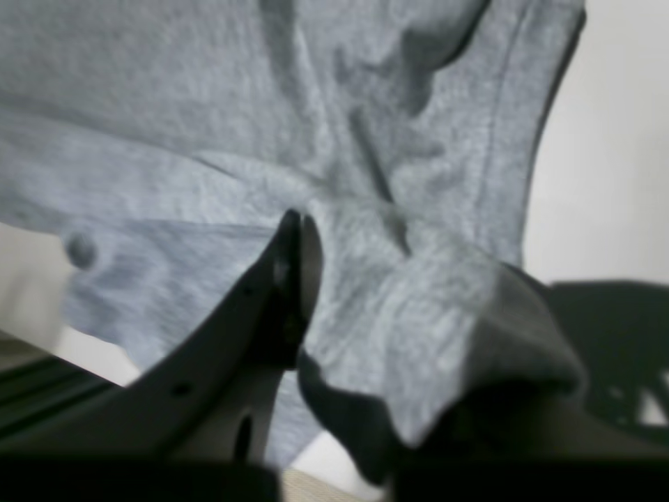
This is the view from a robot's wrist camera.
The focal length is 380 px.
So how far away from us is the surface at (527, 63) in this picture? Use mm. 138
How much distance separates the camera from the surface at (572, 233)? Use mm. 157
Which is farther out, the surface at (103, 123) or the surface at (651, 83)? surface at (103, 123)
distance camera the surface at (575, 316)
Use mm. 148
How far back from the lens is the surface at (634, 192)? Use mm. 152
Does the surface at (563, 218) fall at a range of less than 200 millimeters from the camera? yep
